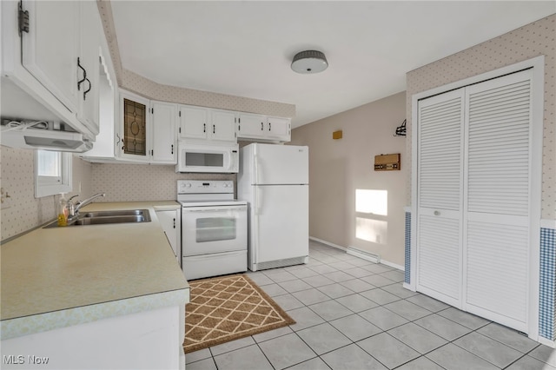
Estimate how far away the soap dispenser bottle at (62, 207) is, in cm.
197.5
